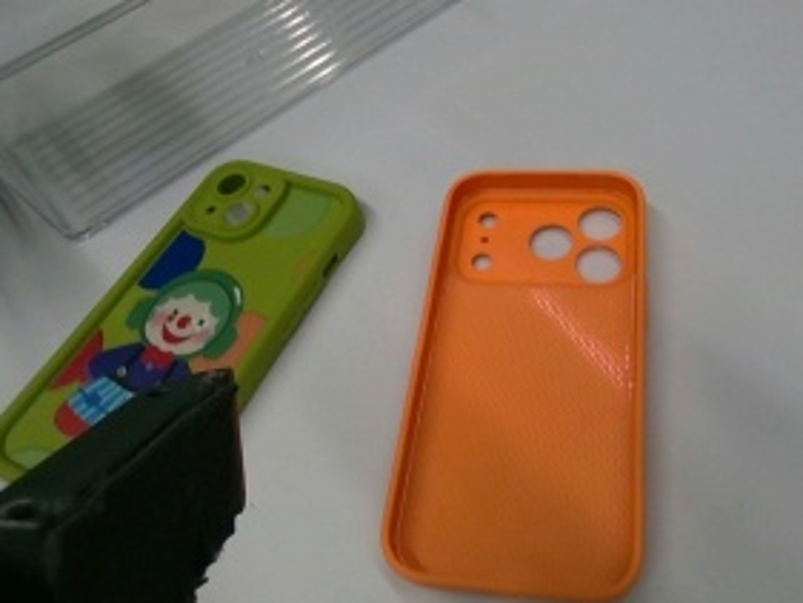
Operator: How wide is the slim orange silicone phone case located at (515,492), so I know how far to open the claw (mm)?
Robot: ~75 mm
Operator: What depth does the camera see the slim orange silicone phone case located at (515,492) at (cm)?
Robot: ~18.6 cm
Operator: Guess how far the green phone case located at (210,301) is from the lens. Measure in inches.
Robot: ~9.0 in
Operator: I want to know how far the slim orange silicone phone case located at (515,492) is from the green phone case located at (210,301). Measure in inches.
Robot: ~5.2 in
